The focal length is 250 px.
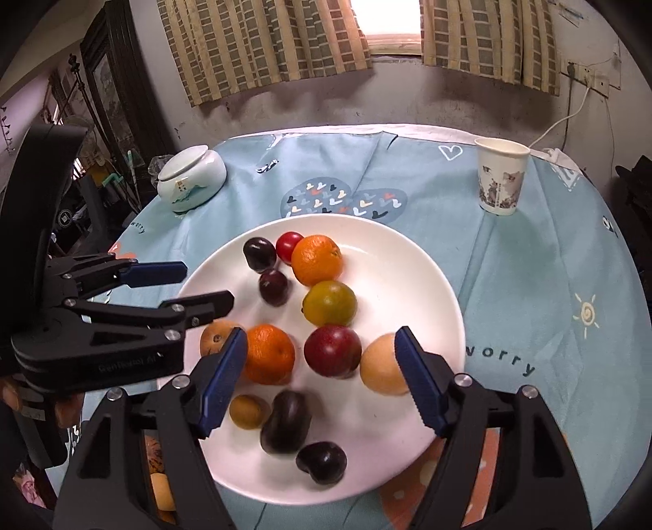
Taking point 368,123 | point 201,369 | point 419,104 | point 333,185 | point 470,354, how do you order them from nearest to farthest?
point 201,369, point 470,354, point 333,185, point 419,104, point 368,123

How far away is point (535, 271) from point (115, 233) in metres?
2.45

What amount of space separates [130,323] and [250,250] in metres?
0.15

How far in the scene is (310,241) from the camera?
0.691 ft

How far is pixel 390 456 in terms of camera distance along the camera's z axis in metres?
0.12

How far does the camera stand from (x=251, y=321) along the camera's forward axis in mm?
220

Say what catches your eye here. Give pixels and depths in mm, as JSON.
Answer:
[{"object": "smooth white plate", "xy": [428, 285], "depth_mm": 186}]

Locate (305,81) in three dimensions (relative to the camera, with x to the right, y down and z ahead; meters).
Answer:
(-0.069, -0.736, 0.801)

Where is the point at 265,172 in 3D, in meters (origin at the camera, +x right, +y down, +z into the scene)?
(-0.101, -0.163, 0.408)

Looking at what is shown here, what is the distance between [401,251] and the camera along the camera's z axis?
211mm

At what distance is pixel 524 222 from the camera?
0.736 feet

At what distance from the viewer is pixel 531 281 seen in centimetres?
18.0

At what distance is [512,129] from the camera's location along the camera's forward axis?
0.61 m

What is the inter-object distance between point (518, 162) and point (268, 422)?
32.9 centimetres

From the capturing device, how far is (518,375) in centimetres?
13.5

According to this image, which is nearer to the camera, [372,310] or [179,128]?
[372,310]

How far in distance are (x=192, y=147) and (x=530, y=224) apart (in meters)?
0.55

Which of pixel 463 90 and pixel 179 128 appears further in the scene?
pixel 179 128
